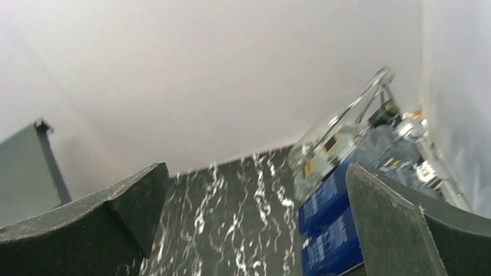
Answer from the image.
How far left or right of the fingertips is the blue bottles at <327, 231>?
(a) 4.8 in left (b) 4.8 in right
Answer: (b)
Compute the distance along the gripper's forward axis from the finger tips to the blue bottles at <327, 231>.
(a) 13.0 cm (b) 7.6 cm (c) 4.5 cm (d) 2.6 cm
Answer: (a)
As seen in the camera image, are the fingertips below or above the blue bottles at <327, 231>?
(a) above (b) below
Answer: (a)
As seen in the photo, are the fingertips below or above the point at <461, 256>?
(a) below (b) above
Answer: (b)
